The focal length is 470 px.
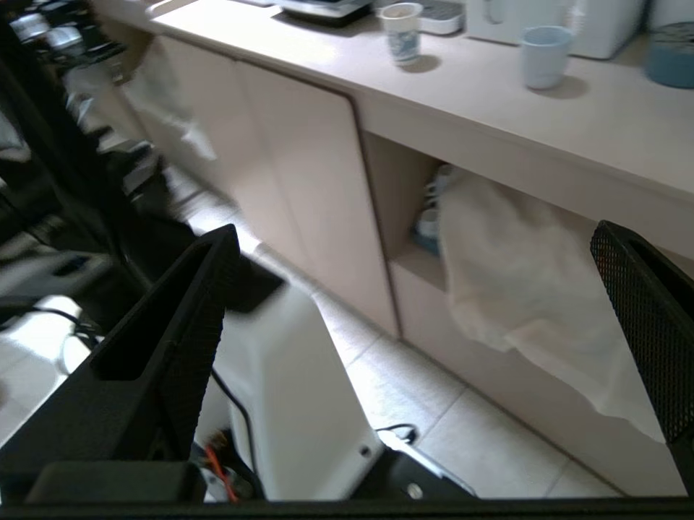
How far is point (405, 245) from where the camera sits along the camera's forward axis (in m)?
1.214

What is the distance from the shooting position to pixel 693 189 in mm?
516

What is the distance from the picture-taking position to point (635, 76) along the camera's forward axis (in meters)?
0.697

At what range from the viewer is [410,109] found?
0.786 meters

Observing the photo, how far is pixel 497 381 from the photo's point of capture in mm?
1180

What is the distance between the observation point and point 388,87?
821mm

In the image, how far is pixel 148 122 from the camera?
2.271m

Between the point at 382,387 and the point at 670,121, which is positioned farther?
the point at 382,387

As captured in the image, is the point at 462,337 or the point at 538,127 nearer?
the point at 538,127

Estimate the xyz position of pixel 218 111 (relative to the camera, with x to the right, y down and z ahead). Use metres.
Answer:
(-0.368, -0.430, 1.386)

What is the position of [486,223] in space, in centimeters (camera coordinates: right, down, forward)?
(30.4, -8.1, 101.4)

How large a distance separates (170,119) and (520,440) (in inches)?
71.65

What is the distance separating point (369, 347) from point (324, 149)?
71.2 cm

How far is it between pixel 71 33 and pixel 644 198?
6.208ft

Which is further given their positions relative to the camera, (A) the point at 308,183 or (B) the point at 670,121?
(A) the point at 308,183

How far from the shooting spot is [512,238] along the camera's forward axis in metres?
0.973

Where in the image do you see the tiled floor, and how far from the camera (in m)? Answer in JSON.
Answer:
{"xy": [421, 404], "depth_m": 1.355}

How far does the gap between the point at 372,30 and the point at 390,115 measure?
297 millimetres
